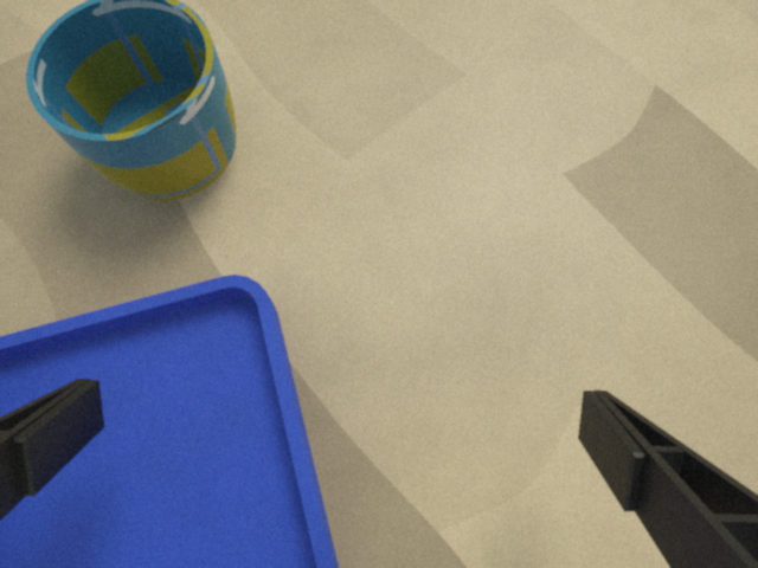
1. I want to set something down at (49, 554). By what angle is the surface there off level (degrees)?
0
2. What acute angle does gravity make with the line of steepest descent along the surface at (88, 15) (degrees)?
0
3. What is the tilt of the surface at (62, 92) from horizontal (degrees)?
88
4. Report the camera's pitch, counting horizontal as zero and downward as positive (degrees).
70
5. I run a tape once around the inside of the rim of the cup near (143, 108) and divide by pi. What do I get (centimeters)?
4.4
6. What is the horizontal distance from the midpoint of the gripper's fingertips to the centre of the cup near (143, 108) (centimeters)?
10.6
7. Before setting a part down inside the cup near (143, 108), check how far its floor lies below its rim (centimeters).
3.1
